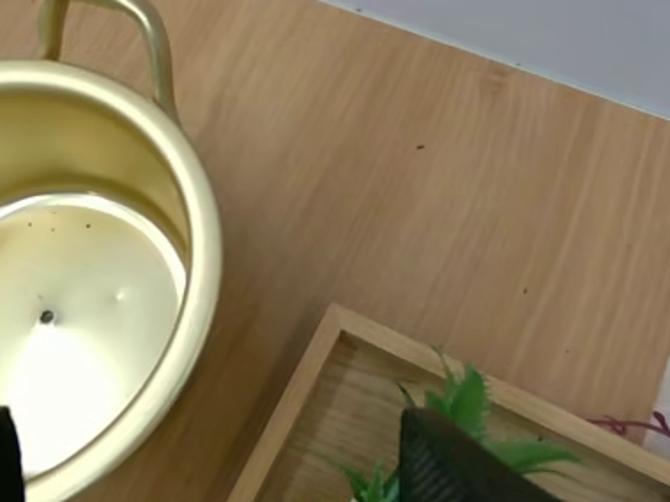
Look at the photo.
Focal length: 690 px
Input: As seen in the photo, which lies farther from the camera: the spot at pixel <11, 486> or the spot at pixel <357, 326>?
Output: spot at pixel <357, 326>
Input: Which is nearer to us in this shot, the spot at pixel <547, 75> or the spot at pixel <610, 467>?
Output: spot at pixel <610, 467>
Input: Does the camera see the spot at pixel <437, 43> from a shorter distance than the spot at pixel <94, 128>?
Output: no
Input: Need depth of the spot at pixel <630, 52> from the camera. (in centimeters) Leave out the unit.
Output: 29.3
